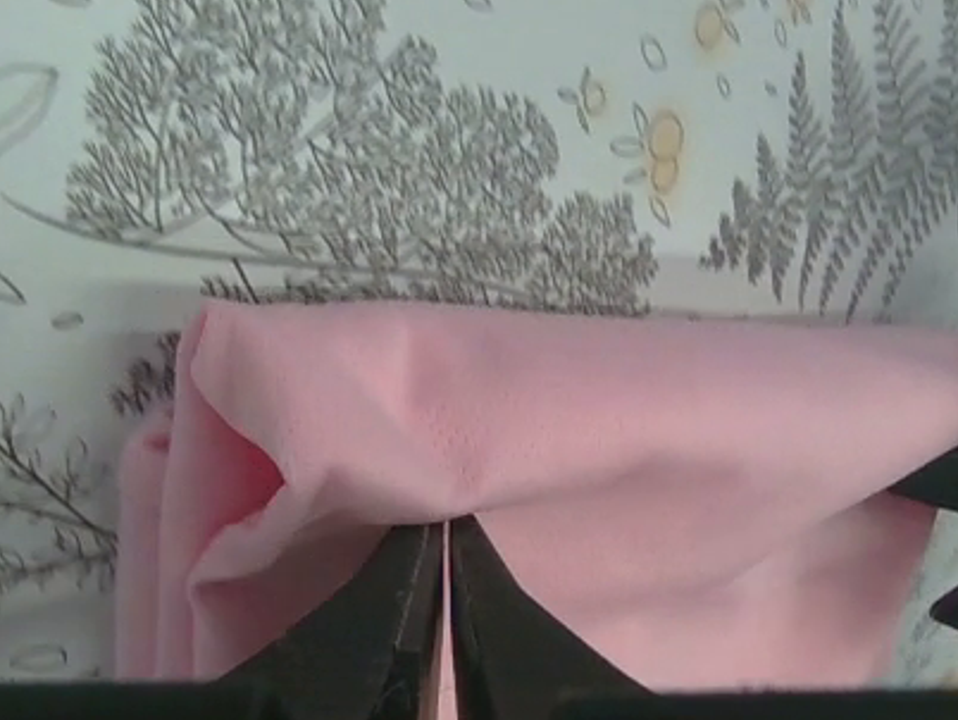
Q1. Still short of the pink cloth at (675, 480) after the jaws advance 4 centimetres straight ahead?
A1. no

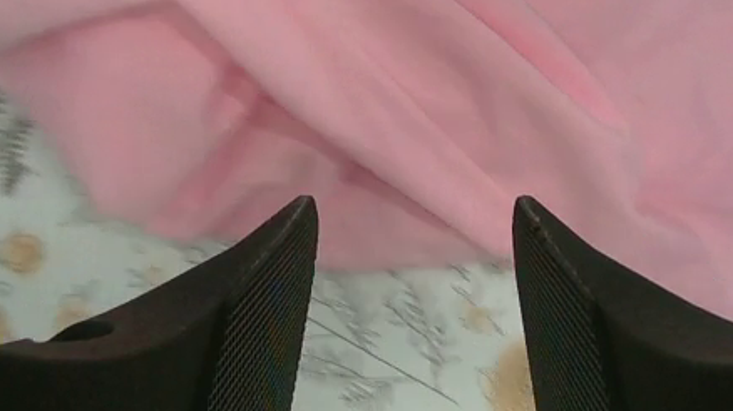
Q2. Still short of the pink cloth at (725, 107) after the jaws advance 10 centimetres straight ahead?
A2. yes

